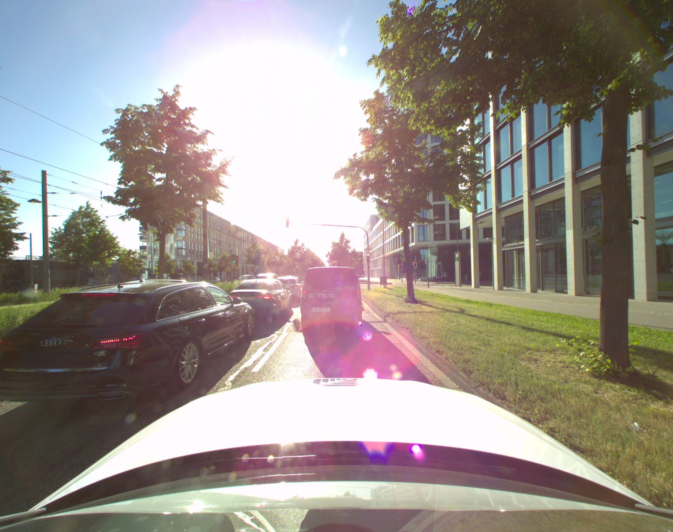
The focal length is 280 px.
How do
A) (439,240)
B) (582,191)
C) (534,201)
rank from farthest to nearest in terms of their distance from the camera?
1. (439,240)
2. (534,201)
3. (582,191)

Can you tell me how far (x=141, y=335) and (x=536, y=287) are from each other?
24267 millimetres

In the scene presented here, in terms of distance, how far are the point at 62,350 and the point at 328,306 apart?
17.8 ft

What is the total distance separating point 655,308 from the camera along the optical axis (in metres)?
10.8

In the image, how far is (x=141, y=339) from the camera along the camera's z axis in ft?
10.4

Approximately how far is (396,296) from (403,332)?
10.4 m

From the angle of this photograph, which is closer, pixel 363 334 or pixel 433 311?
pixel 363 334

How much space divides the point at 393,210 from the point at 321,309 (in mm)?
7557

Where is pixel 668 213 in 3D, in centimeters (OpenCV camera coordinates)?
(1662, -260, 1424)

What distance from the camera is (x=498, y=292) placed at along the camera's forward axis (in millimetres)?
21780

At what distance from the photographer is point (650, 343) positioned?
219 inches

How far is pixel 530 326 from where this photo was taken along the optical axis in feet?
23.7

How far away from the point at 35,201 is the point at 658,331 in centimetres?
3171

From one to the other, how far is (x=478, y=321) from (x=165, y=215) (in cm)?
1450

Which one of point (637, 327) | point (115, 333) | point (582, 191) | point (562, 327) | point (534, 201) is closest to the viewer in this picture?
point (115, 333)

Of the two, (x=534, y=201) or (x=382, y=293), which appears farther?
(x=534, y=201)

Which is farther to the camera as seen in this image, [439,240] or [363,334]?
[439,240]

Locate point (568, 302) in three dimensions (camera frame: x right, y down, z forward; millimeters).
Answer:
(11350, 1780, 13698)

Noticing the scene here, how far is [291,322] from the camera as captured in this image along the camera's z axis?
8.98 meters

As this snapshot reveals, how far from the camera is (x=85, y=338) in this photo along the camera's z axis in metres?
2.92

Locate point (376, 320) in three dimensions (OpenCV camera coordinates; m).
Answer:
(1.33, 1.81, 9.26)

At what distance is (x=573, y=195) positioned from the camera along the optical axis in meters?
17.0

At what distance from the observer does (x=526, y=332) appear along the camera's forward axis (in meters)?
6.54
